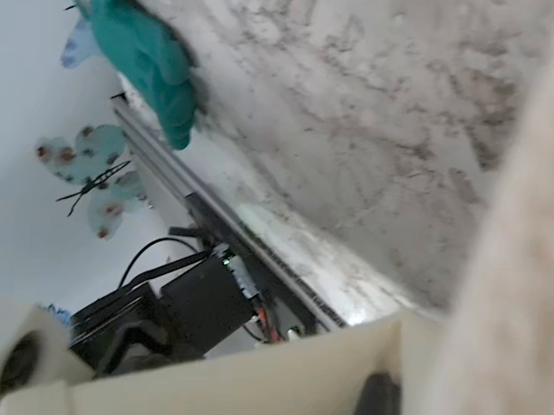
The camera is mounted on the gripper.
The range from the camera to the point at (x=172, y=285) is 18 inches.
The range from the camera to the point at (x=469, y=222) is 8 inches.
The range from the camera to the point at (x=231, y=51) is 12 inches.
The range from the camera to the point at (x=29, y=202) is 27 inches.
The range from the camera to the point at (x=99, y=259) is 31 inches.
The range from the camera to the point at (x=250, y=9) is 11 inches.
